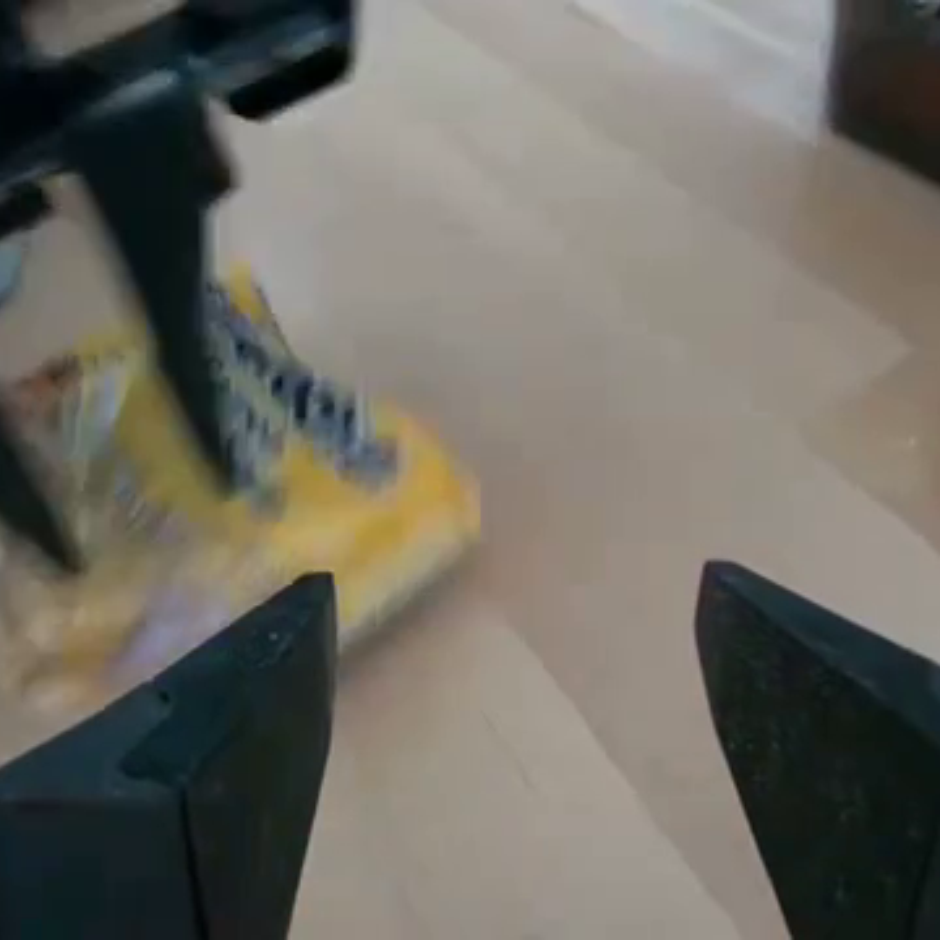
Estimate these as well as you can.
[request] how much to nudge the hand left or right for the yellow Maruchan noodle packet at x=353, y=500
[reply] left 30 mm
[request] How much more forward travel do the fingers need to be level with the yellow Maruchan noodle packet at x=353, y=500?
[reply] 84 mm
